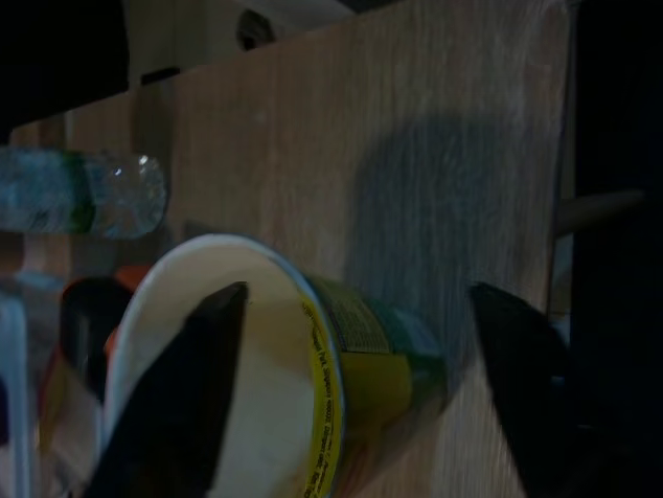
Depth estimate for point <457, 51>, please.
16.5 cm
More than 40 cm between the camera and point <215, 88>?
No
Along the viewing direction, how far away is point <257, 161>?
23.6 cm
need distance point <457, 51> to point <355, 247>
9.1 cm
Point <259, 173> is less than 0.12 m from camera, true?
No
